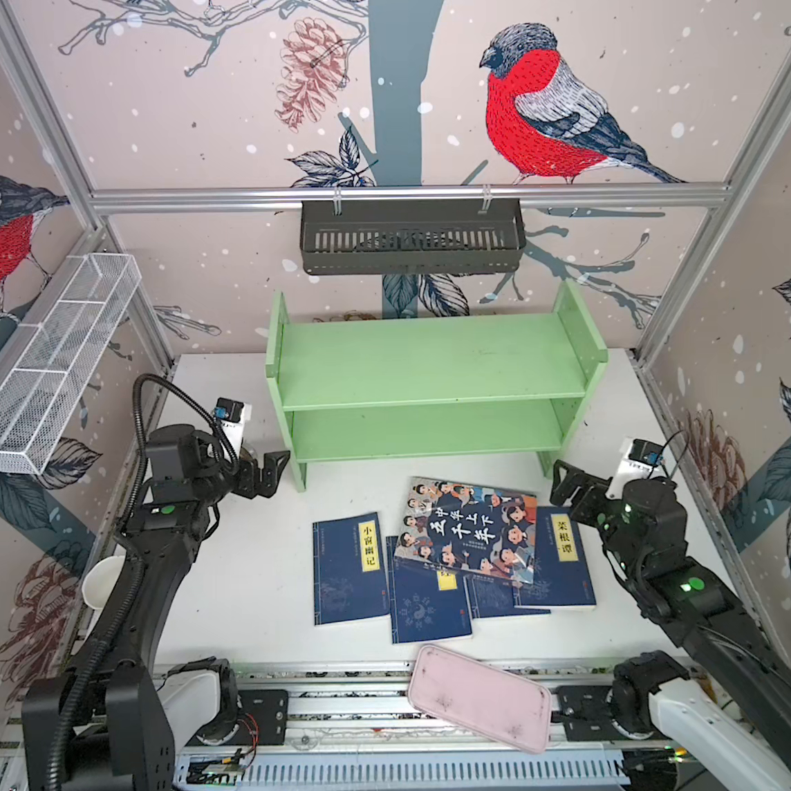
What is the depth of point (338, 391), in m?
0.799
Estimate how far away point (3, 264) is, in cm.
76.5
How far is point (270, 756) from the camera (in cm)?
72.4
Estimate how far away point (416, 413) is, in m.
0.953
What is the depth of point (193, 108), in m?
0.851
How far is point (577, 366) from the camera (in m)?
0.836
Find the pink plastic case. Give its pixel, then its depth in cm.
(474, 694), 73.7 cm
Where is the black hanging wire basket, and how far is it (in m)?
(422, 236), 1.074 m
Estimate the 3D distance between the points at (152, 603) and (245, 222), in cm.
76.9
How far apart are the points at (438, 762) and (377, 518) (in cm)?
37.9
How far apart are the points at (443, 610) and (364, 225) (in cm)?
70.4
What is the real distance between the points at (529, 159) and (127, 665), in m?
0.964
